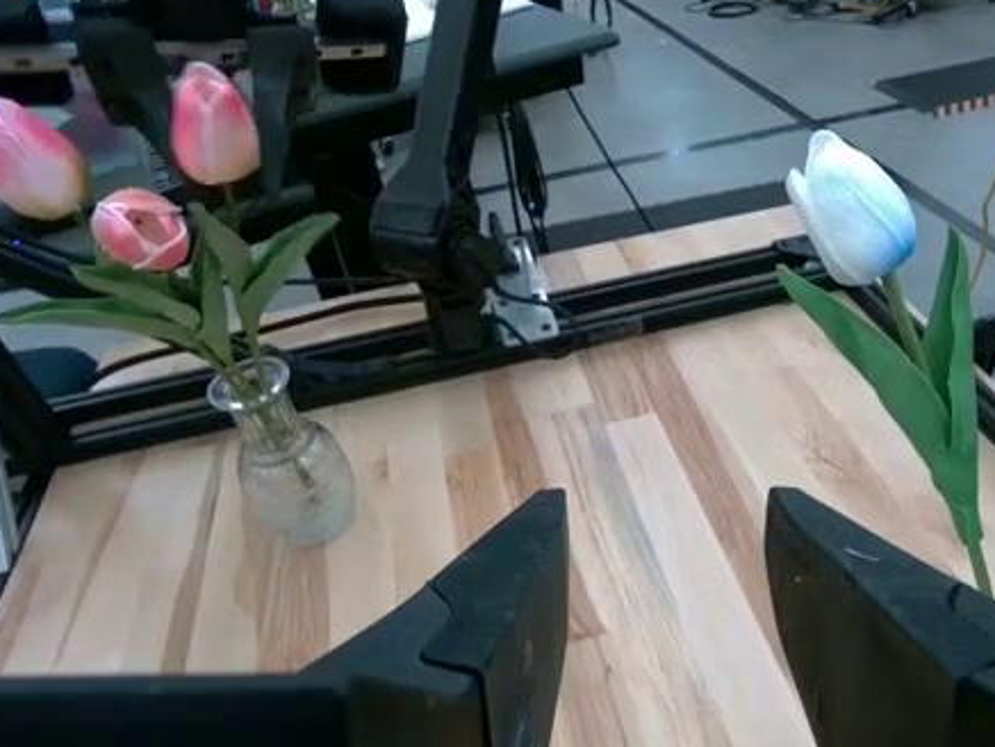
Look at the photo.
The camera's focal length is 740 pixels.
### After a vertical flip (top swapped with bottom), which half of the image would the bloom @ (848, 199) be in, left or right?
right

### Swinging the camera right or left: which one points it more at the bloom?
right

